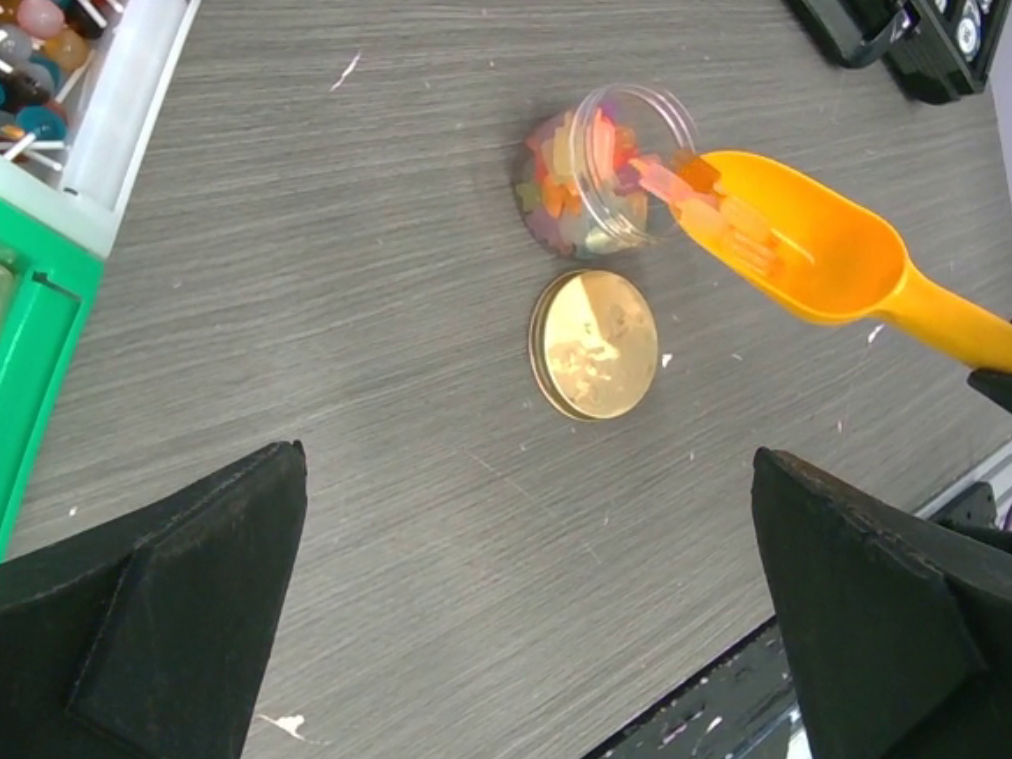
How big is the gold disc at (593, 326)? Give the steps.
True span: about 8.1 cm
Endpoints: (593, 271), (593, 419)
Apparent span = 419 - 271 = 148 px
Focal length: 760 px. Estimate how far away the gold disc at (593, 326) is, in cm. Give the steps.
Distance = focal length * true span / apparent span = 760 * 8.1 / 148 = 41.6 cm
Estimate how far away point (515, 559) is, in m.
0.40
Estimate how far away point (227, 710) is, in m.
0.11
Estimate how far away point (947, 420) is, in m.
0.66
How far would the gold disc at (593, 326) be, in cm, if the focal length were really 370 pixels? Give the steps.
Distance = focal length * true span / apparent span = 370 * 8.1 / 148 = 20.2 cm
